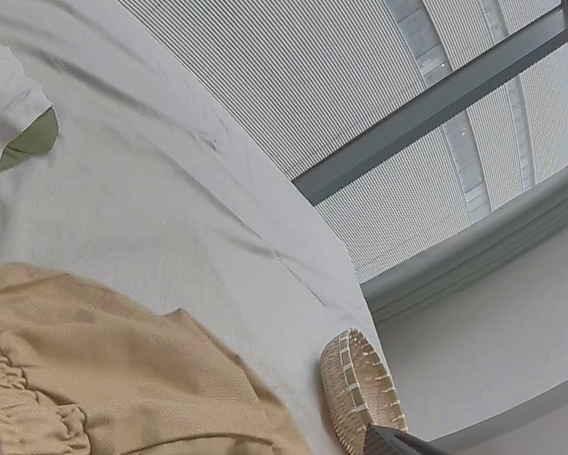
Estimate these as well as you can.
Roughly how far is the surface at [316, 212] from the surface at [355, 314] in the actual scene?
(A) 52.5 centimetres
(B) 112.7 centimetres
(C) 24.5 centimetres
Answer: (A) 52.5 centimetres
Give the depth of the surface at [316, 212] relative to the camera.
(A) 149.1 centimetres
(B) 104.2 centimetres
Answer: (A) 149.1 centimetres
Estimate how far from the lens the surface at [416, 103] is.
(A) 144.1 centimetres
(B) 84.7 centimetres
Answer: (A) 144.1 centimetres
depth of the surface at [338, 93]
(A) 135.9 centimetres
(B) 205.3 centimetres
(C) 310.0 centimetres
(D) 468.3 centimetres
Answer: (A) 135.9 centimetres
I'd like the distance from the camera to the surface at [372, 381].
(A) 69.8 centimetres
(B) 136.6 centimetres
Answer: (A) 69.8 centimetres
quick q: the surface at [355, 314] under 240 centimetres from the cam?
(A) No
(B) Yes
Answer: (B) Yes
